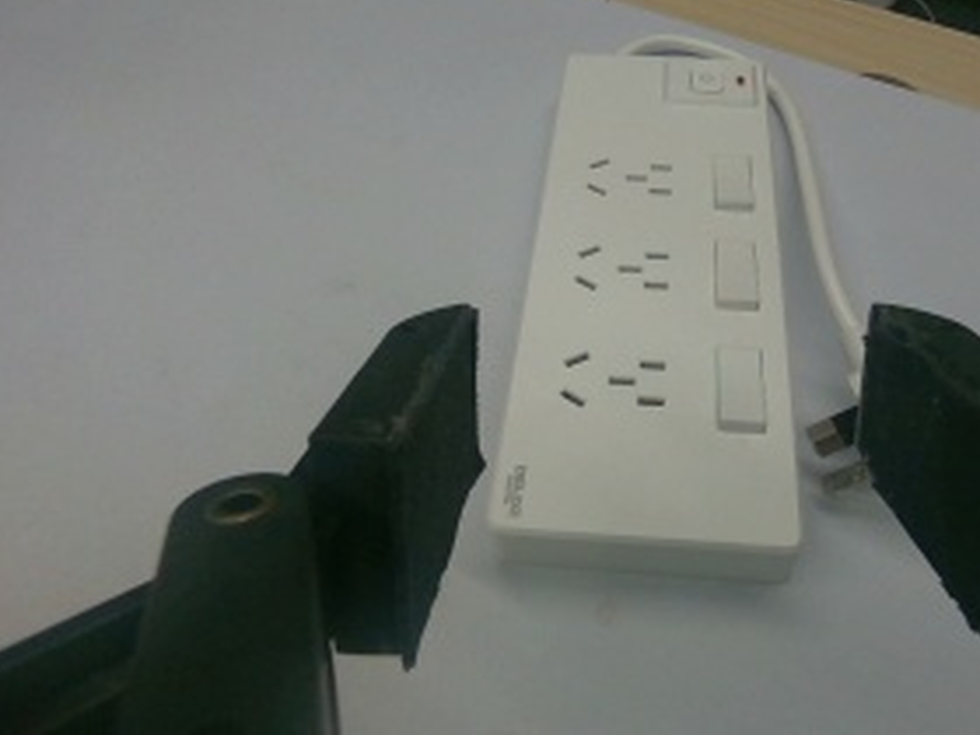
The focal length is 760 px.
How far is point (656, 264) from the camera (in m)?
0.26
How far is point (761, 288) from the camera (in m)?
0.25
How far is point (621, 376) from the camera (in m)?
0.23
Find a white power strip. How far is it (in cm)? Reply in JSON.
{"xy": [645, 484], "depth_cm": 21.1}
